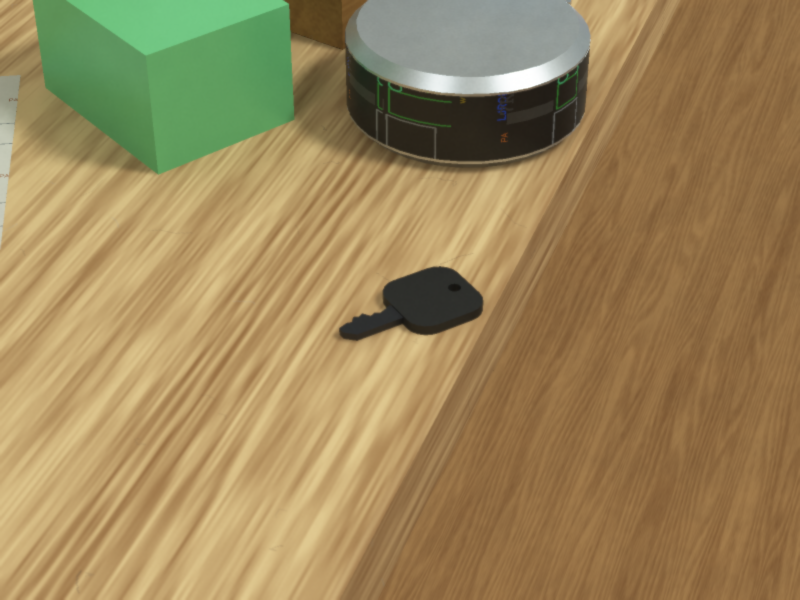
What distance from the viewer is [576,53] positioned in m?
0.566

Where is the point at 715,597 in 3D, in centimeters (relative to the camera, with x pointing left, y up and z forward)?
(-30.4, -28.7, 161.6)

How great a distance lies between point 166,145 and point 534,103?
12.4 centimetres

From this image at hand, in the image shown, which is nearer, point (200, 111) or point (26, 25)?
point (200, 111)

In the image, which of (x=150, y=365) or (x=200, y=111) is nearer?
(x=150, y=365)

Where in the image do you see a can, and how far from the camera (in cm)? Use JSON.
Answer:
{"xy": [467, 77], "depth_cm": 54.9}

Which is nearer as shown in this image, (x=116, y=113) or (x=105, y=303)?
(x=105, y=303)

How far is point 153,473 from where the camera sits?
448mm

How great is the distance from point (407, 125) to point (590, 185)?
165.8 cm

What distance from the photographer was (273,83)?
0.581 metres

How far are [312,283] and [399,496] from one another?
0.093 metres

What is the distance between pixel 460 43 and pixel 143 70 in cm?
10.7

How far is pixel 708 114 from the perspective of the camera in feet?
7.688

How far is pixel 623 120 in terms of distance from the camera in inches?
91.76

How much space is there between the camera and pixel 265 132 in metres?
0.588

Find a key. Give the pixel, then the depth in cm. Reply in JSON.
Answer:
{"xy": [420, 305], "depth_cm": 50.2}

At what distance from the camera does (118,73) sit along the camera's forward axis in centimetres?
56.0

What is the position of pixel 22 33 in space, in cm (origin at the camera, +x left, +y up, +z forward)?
(14.6, 10.3, 64.8)

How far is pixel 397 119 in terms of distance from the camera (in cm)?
56.2
